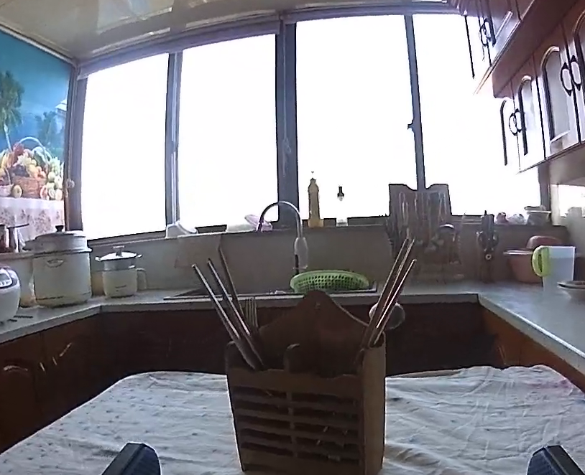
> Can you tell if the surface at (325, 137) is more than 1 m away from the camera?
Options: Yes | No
Yes
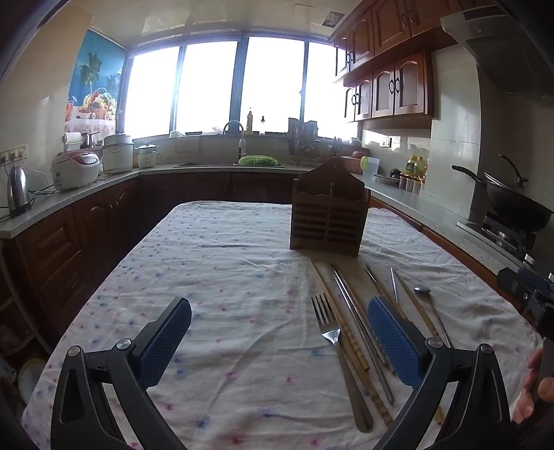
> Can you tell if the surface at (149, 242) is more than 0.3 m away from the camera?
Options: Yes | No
Yes
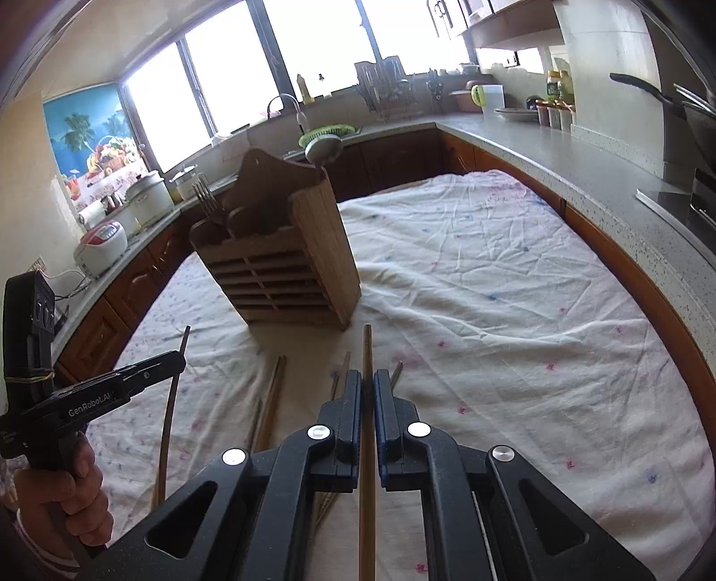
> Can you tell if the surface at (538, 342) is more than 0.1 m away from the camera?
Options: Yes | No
Yes
